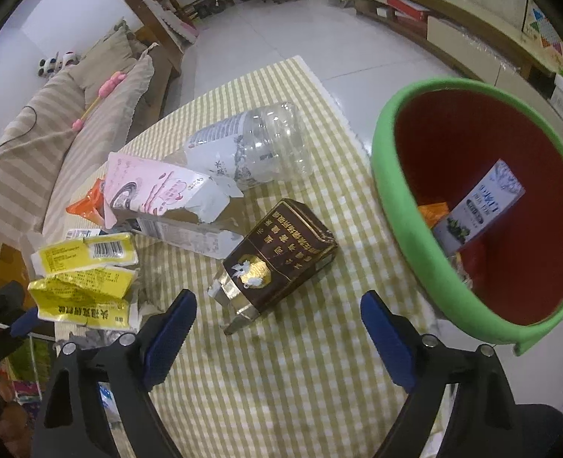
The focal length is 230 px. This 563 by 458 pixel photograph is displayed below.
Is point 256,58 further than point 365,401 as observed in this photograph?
Yes

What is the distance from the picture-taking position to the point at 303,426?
111 mm

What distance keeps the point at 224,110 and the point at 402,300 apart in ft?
0.894

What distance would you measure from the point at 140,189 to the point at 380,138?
0.163 metres

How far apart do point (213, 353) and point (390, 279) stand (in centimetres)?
13.8

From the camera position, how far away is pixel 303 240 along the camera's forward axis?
5.41 inches

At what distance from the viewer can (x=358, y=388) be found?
0.373ft

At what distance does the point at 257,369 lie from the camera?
0.137 meters

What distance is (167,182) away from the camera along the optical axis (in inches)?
4.85

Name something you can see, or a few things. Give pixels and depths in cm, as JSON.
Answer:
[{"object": "brown box", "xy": [278, 257], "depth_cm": 13.4}, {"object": "green-rimmed bin", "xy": [401, 220], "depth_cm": 11.4}, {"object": "tabletop", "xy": [297, 373], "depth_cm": 12.9}]

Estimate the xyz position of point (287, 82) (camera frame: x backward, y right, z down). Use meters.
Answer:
(-0.238, 0.007, -0.178)

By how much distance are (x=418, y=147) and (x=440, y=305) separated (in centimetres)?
17.8

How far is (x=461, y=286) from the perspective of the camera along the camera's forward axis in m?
0.089

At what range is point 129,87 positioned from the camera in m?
0.732

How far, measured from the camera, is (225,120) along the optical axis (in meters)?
0.152

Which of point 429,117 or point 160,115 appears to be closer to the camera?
point 429,117

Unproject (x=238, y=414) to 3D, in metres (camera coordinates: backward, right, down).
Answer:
(-0.126, -0.031, 0.136)

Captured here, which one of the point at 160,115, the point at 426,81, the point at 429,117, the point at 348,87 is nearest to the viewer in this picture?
the point at 426,81
